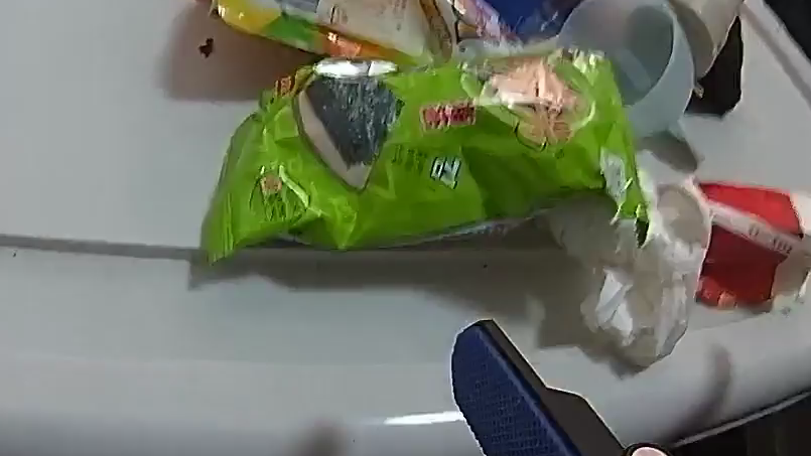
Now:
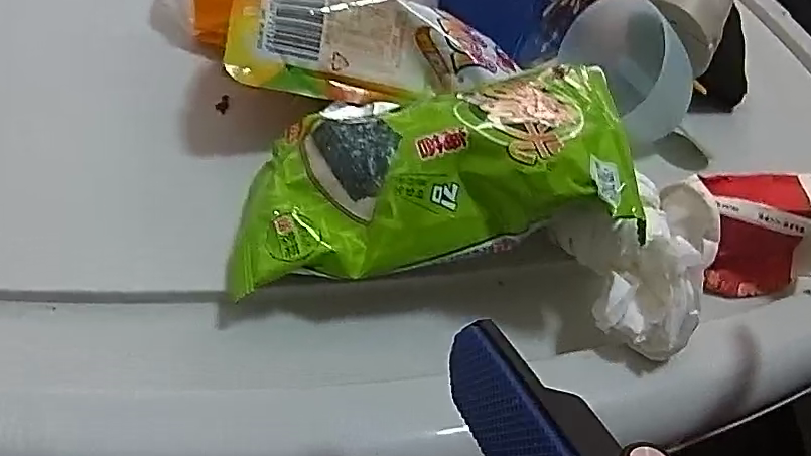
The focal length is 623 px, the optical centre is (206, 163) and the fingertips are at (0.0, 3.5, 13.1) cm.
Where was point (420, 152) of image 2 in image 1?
[424, 122]
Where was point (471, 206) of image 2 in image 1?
[471, 185]
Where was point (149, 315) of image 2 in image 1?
[116, 269]
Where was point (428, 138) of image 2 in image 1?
[433, 108]
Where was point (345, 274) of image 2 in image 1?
[331, 243]
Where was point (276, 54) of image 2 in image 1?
[273, 1]
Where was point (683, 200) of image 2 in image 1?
[675, 202]
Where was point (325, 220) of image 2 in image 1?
[315, 184]
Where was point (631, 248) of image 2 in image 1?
[628, 247]
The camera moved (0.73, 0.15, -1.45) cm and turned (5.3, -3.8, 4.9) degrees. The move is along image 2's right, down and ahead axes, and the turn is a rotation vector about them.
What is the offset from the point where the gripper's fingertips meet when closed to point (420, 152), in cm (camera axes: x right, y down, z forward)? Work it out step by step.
Match in image 1: (424, 122)
Lens distortion: small
With the camera's turn undone = (424, 122) rotated by (-5.3, 3.8, -4.9) degrees = (469, 159)
Shift in x = 469 - 420 = 49 px
Pixels from centre = 469 - 206 = 263 px
Depth = (focal length * move right - pixels from centre * move ahead) / shift = (623 * 0.73 - 263 * (-1.45)) / 49 = (454.79 - (-381.35)) / 49 = 836.14 / 49 = 17.1 cm
Right of the camera ~ 6.1 cm
Down from the camera ~ -0.3 cm
From the fingertips = (right, down, depth) - fingertips = (6.1, -0.3, 17.1) - (0.0, 3.5, 13.1) = (6.1, -3.8, 4.0) cm
Between the fingers? no
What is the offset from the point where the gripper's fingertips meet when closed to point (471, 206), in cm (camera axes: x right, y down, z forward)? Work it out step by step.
Match in image 1: (471, 185)
Lens distortion: large, but it mostly cancels out here
With the camera's turn undone = (471, 185) rotated by (-5.3, 3.8, -4.9) degrees = (527, 219)
Shift in x = 527 - 471 = 56 px
Pixels from centre = 527 - 206 = 321 px
Depth = (focal length * move right - pixels from centre * move ahead) / shift = (623 * 0.73 - 321 * (-1.45)) / 56 = (454.79 - (-465.45)) / 56 = 920.24 / 56 = 16.4 cm
Right of the camera ~ 7.5 cm
Down from the camera ~ 1.2 cm
From the fingertips = (right, down, depth) - fingertips = (7.5, 1.2, 16.4) - (0.0, 3.5, 13.1) = (7.5, -2.3, 3.3) cm
Between the fingers? no
